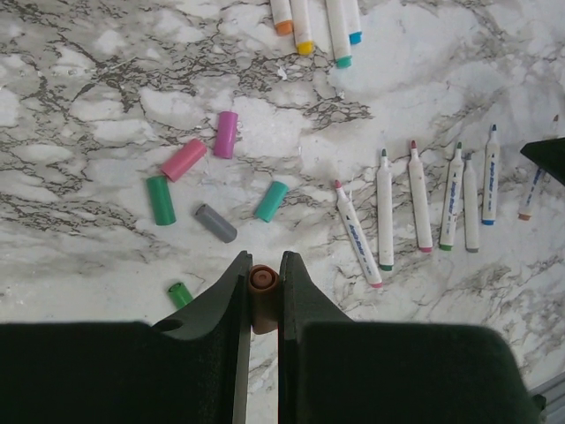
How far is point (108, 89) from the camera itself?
19.9cm

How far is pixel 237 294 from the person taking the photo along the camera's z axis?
0.097 metres

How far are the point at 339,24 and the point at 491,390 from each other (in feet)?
0.913

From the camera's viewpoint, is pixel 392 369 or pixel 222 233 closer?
pixel 392 369

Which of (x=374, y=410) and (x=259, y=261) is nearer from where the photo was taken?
(x=374, y=410)

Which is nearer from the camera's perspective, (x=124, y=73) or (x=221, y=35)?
(x=124, y=73)

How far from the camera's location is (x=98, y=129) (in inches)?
7.86

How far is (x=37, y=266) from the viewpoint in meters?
0.195

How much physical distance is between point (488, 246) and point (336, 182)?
251 millimetres

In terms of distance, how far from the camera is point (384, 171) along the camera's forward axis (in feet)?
0.989

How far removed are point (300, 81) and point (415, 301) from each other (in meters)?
0.250

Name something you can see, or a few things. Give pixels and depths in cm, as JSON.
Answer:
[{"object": "brown cap", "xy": [263, 284], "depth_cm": 11.9}, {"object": "loose caps", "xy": [215, 223], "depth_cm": 23.4}]

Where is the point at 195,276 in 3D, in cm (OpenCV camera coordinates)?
(-6.3, 4.1, 24.2)

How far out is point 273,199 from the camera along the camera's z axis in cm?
25.3

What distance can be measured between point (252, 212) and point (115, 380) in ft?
0.738

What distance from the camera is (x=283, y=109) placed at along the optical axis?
255mm

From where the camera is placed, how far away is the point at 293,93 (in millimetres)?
257

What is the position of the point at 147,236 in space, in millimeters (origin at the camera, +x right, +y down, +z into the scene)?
(-89, 13, 222)
